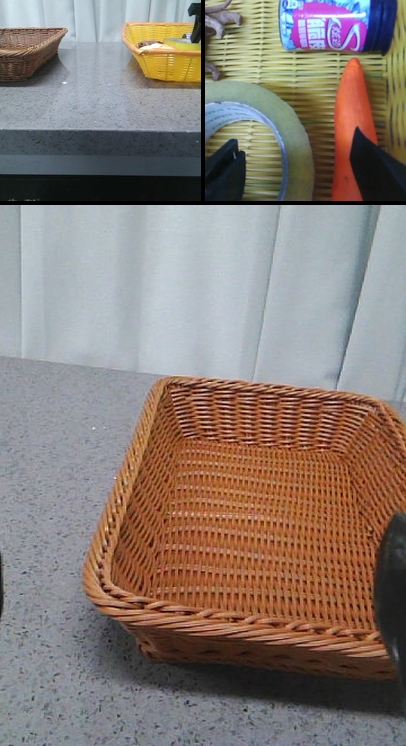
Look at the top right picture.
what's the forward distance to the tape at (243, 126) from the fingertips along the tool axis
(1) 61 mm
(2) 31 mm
1
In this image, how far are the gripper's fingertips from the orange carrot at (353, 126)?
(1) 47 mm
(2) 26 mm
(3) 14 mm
1
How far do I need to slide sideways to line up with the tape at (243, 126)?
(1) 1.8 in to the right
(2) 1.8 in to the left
2
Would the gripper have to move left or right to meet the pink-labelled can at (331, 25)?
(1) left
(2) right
2
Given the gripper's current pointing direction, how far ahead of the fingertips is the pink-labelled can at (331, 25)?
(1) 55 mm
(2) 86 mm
1
